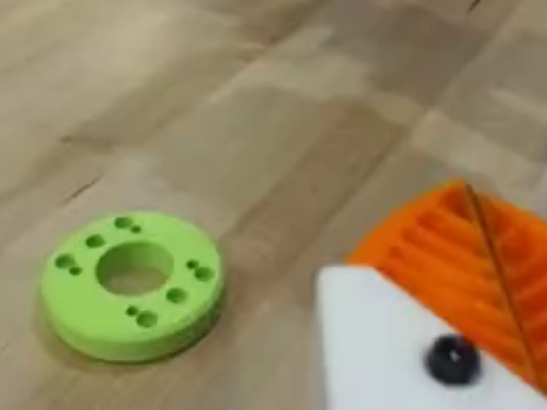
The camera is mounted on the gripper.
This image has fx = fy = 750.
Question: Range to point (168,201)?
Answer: Roughly 0.444 metres from the viewpoint.

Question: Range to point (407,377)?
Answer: Roughly 0.114 metres from the viewpoint.

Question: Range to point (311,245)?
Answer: Roughly 0.421 metres from the viewpoint.

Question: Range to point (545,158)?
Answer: Roughly 0.492 metres from the viewpoint.

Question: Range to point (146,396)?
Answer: Roughly 0.341 metres from the viewpoint.

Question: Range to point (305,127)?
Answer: Roughly 0.508 metres from the viewpoint.

